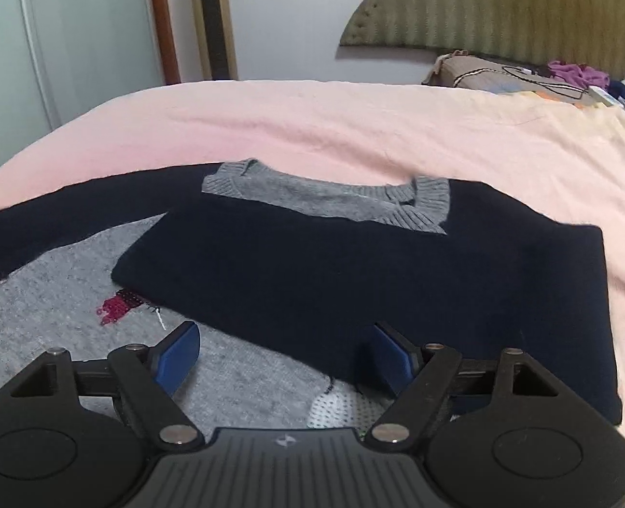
The nearer to the camera, of the surface at 249,319 and the surface at 381,34, is the surface at 249,319.
From the camera, the surface at 77,162 is more distant than the surface at 213,186 by 10.3 cm.
Looking through the camera, the surface at 192,222 is about 23.2 cm away.
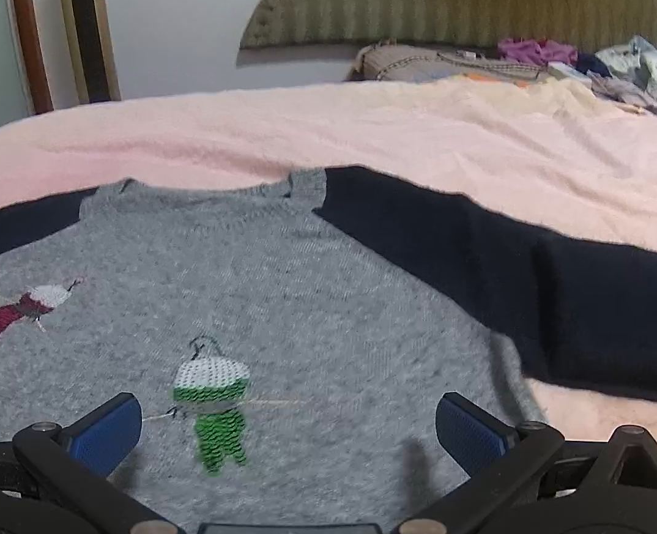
The nearer to the camera, of the surface at 244,295 and the surface at 48,16, is the surface at 244,295.
From the camera, the surface at 503,20 is more distant than the surface at 119,153 by 86.7 cm.
Looking through the camera, the surface at 570,32 is about 134.1 cm away.
